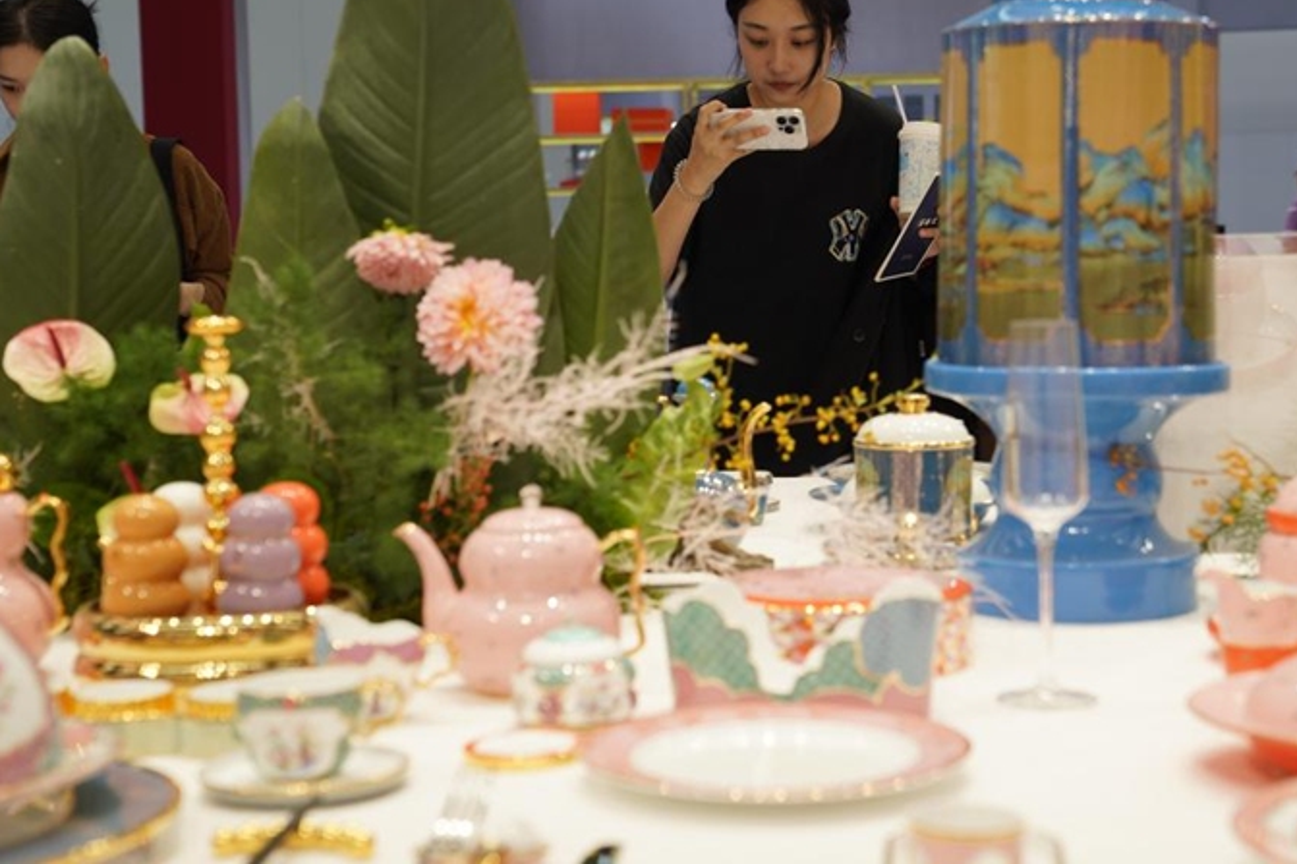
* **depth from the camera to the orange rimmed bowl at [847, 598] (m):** 2.00
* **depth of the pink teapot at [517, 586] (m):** 1.94
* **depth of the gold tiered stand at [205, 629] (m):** 1.88
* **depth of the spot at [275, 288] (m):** 2.14
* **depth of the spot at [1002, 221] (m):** 2.24
